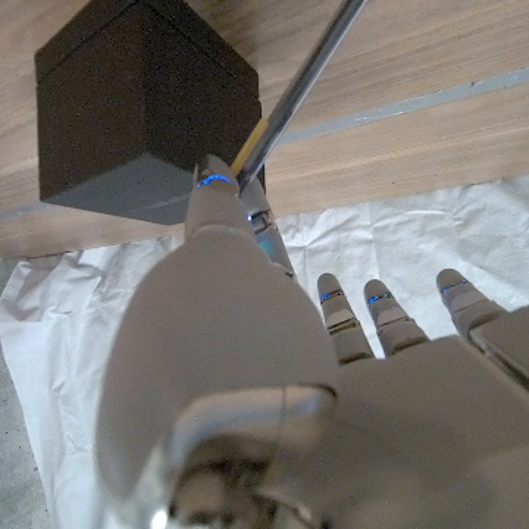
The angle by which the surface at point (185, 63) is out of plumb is 1 degree.
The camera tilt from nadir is 84 degrees.
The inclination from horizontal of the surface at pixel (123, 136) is 88 degrees.
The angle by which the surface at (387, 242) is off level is 86 degrees.
